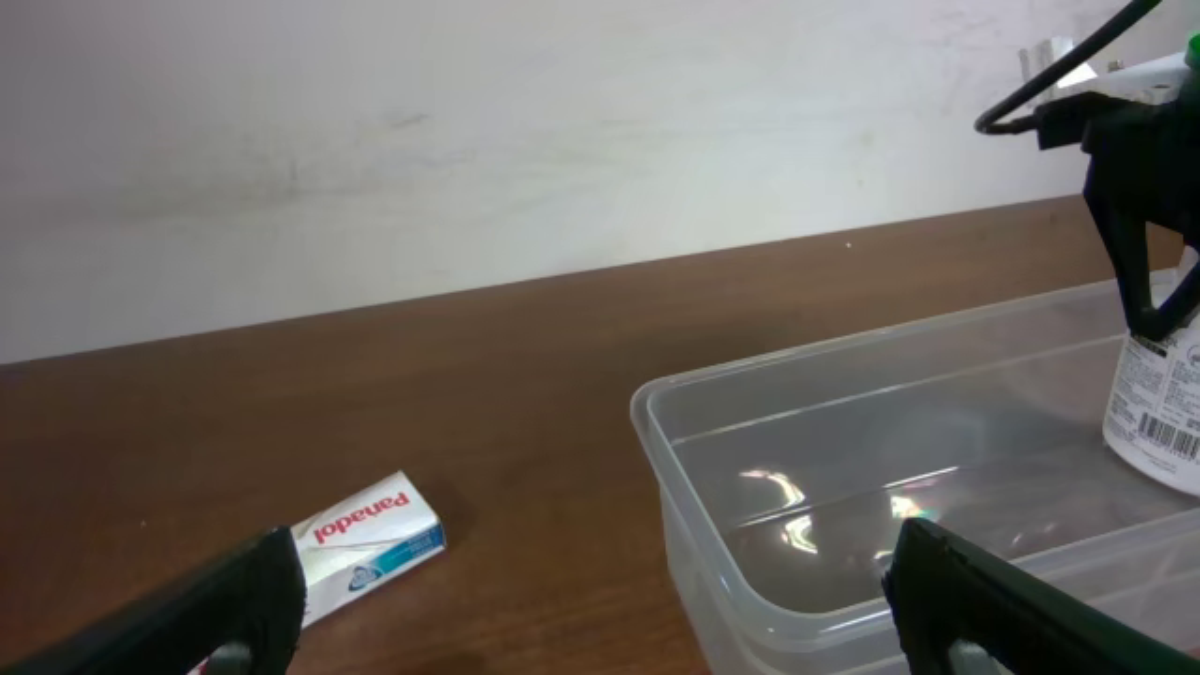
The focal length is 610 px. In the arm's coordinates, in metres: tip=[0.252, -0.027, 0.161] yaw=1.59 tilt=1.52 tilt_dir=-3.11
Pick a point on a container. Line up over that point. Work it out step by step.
Container: pixel (927, 419)
Where the gripper would land: below the image
Error right in the image ≈ 0.158 m
Error up in the image ≈ 0.188 m
Image right, in the arm's axes = (cos(yaw), sin(yaw)) = (cos(1.59), sin(1.59)) = (-0.019, 1.000)
Image up, in the arm's axes = (-sin(yaw), cos(yaw)) = (-1.000, -0.019)
Move = error right × image right + error up × image up = 0.158 × (-0.019, 1.000) + 0.188 × (-1.000, -0.019) = (-0.191, 0.154) m
New position = tip + move = (0.252, -0.027) + (-0.191, 0.154) = (0.061, 0.127) m
Distance to move = √((-0.191)² + 0.154²) = 0.245 m
Lined up before moving (within 0.02 m)? 0.245 ≥ 0.02, so no
